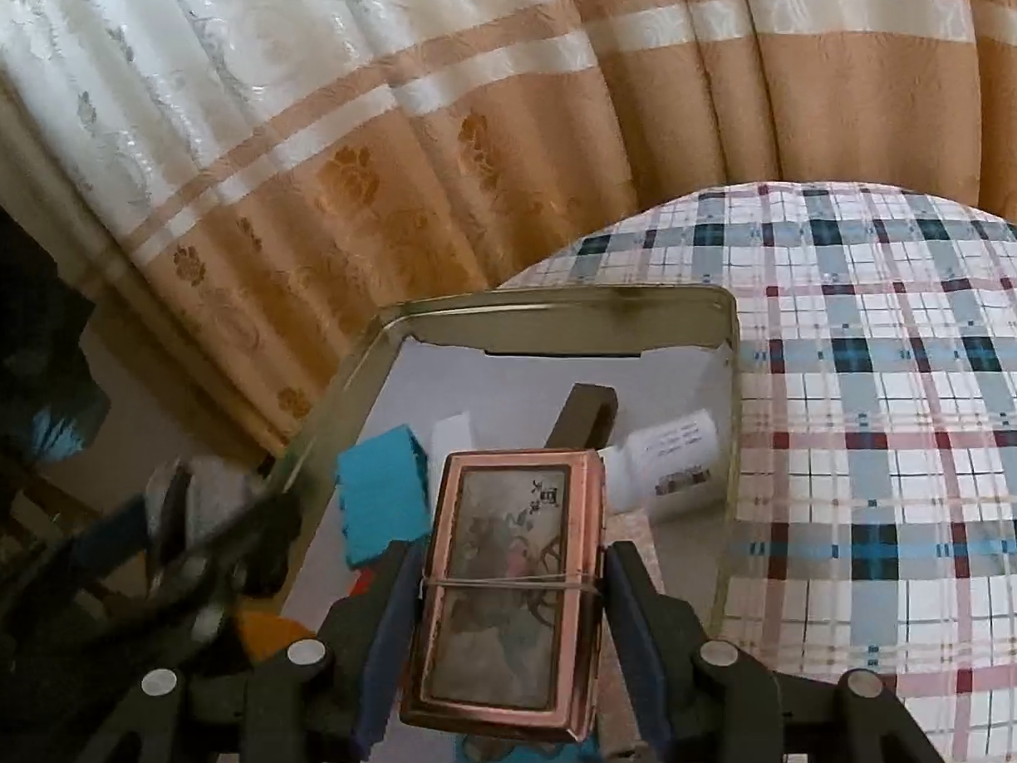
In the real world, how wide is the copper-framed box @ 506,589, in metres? Approximately 0.040m.
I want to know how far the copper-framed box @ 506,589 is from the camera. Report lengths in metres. Approximately 0.111m.
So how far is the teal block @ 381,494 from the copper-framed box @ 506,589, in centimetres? Approximately 11.6cm.
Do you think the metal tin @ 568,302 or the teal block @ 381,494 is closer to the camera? The teal block.
